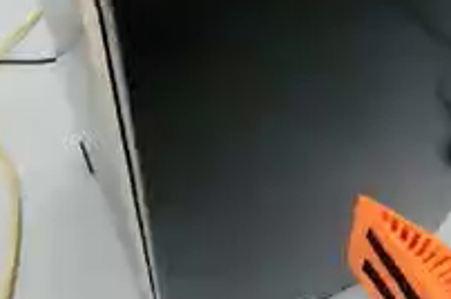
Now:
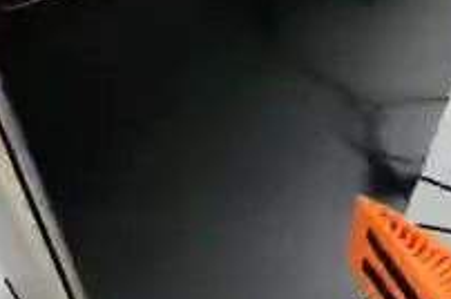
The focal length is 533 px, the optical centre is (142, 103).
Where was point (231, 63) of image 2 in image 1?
out of view
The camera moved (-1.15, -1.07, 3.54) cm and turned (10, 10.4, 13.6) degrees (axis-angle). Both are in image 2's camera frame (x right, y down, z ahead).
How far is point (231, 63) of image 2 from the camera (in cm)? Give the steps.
Same point in image 1: out of view, so can't triangulate
Estimated depth ≈ 27.8 cm
